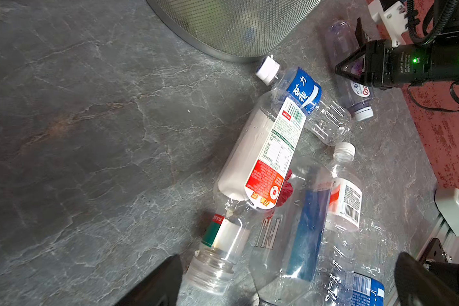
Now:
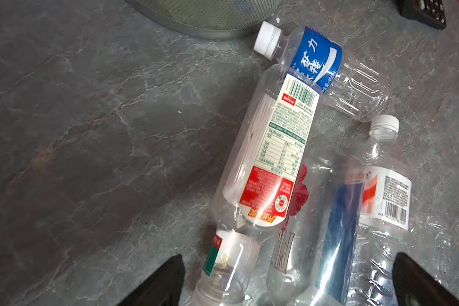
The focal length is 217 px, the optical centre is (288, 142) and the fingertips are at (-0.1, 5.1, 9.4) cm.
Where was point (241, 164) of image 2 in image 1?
[247, 157]
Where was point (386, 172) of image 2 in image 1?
[346, 183]
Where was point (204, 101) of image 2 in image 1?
[209, 106]
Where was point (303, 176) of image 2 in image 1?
[288, 177]
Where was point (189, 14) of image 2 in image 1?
[209, 35]
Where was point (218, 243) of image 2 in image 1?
[220, 220]
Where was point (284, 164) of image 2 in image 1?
[279, 162]
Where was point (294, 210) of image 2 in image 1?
[280, 201]
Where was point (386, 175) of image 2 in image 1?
[346, 185]
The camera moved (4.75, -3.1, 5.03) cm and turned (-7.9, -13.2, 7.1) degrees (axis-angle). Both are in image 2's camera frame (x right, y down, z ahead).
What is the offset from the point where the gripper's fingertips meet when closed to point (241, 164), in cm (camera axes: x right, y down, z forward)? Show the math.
Same point in image 1: (247, 157)
Lens distortion: small
With the camera's turn undone = (247, 157) rotated by (7.9, 13.2, -7.1) degrees = (298, 129)
Parallax in x = 298 - 241 = 57 px
Pixels from centre = 298 - 288 = 10 px
Depth = (focal length · move right - pixels from centre · move ahead) / parallax = (217 · 4.75 - 10 · 5.03) / 57 = (1030.75 - 50.3) / 57 = 980.45 / 57 = 17.2 cm
Right of the camera = (x - centre x) · depth / focal length = (241 - 288) · 17.2 / 217 = -3.7 cm
Down from the camera = (y - centre y) · depth / focal length = (164 - 142) · 17.2 / 217 = 1.7 cm
Offset = (right, down, depth) - fingertips = (-3.7, 1.7, 17.2) - (-0.1, 5.1, 9.4) = (-3.6, -3.4, 7.8) cm
Between the fingers? no
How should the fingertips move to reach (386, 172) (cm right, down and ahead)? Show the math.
Same point in image 1: (346, 183)
Lens distortion: small, but non-square pixels can throw off triangulation
Estimated depth ≈ 22.2 cm
Right of the camera ≈ 10.0 cm
Down from the camera ≈ 2.8 cm
Offset = (right, down, depth) - fingertips = (10.0, 2.8, 22.2) - (-0.1, 5.1, 9.4) = (10.1, -2.3, 12.8) cm
Between the fingers? no
